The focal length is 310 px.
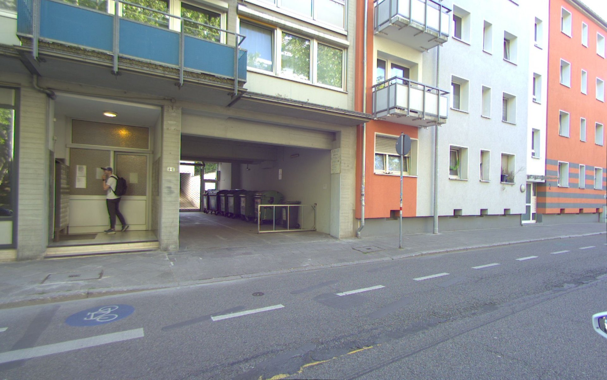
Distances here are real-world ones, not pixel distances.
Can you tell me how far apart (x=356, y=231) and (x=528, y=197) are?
12376 millimetres

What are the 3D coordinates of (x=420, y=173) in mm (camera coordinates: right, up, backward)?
(4359, 701, -11799)

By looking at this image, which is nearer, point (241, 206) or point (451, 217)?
point (451, 217)

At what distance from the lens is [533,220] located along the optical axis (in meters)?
16.8

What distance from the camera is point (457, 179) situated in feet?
42.4

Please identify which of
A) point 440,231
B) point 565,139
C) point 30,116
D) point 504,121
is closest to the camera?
point 30,116

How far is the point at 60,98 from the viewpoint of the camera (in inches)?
274

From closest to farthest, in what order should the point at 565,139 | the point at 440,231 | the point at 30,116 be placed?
the point at 30,116 → the point at 440,231 → the point at 565,139

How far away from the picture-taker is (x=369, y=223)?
10.8 metres

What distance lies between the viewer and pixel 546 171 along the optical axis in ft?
55.3

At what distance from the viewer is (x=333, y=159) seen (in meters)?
10.3

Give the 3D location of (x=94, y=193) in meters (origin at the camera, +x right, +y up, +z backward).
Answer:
(-5.97, -0.02, -8.79)

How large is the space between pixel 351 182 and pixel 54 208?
27.8 feet

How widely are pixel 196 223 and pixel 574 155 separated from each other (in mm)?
21761

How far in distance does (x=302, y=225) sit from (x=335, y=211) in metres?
2.54

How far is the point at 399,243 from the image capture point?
30.0ft

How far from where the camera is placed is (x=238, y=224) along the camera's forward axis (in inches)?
482

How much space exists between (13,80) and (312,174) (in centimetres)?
838

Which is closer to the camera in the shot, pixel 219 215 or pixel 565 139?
pixel 219 215

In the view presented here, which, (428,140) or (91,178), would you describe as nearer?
(91,178)

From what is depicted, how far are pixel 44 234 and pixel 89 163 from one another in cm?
281

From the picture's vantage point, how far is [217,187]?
1889 centimetres

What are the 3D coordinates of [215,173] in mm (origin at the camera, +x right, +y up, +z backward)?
(-6157, 1249, -21108)
